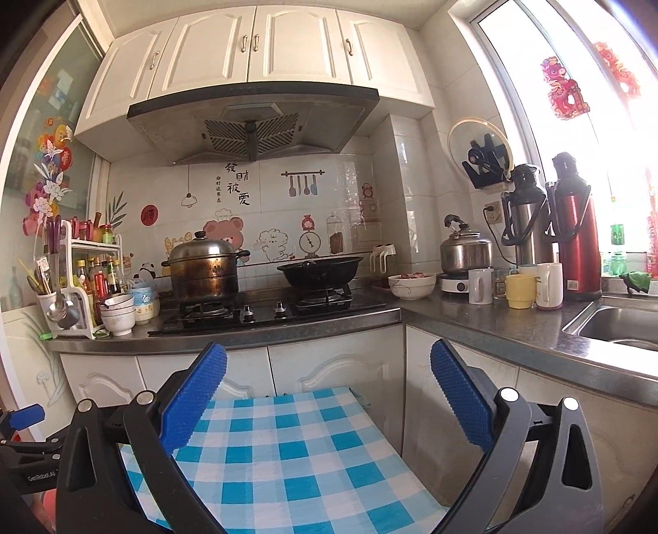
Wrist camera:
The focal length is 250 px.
Point to the steel counter, then give the depth in cm.
(473, 325), 47 centimeters

